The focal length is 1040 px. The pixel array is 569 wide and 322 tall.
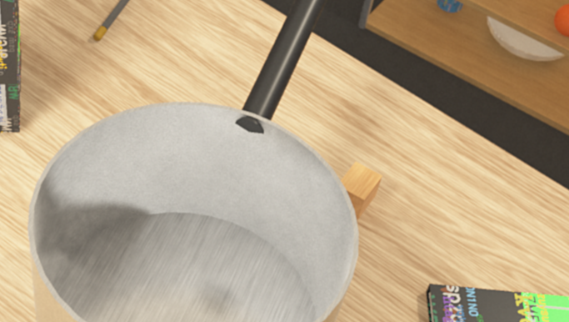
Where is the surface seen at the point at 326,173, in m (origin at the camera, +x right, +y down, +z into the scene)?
(0.028, 0.008, 0.676)

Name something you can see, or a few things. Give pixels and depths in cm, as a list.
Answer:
- block (361, 187): 79.0 cm
- pot (197, 218): 77.2 cm

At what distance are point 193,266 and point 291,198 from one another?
0.288ft

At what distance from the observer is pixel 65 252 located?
72.1 cm

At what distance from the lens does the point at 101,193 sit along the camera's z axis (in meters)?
0.720

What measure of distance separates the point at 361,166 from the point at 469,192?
9.7 centimetres

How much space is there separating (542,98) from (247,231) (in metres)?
1.327

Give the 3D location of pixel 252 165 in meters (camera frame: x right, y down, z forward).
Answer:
(-0.023, 0.003, 0.726)

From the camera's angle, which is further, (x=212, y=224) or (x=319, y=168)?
(x=212, y=224)

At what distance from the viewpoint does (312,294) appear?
0.736m

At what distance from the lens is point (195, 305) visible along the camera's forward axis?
72.1cm

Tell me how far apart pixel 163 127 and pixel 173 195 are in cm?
7.3

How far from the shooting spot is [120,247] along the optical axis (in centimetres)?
74.4

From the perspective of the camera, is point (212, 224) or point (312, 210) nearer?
point (312, 210)

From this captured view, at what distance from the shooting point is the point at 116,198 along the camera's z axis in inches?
28.98

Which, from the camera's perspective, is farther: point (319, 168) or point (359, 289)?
point (359, 289)

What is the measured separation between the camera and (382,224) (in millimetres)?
800

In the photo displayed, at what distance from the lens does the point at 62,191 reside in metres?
0.674
